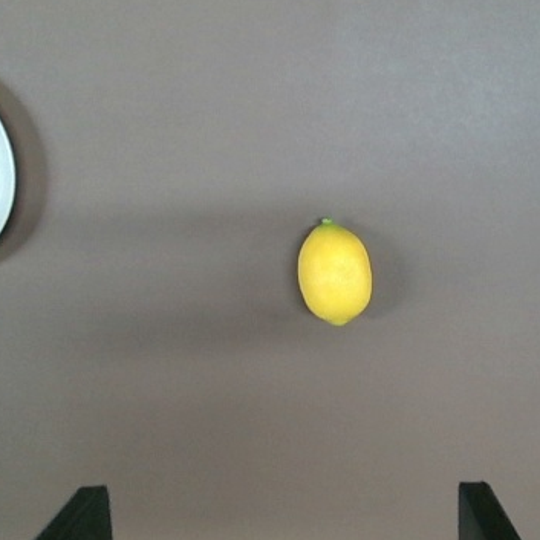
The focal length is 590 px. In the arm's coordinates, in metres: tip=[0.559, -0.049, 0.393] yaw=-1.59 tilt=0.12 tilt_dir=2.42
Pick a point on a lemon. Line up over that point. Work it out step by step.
Lemon: pixel (332, 259)
Spot straight below the gripper: (339, 265)
Offset right in the image ≈ -0.006 m
Offset up in the image ≈ 0.005 m
Image right, in the arm's axes = (cos(yaw), sin(yaw)) = (cos(-1.59), sin(-1.59)) = (-0.019, -1.000)
Image up, in the arm's axes = (-sin(yaw), cos(yaw)) = (1.000, -0.019)
Move = offset right × image right + offset up × image up = -0.006 × (-0.019, -1.000) + 0.005 × (1.000, -0.019) = (0.005, 0.006) m
New position = tip + move = (0.559, -0.049) + (0.005, 0.006) = (0.564, -0.043) m
Length of the move = √(0.005² + 0.006²) = 0.008 m
Already lined up (within 0.02 m)? 0.008 < 0.02, so yes
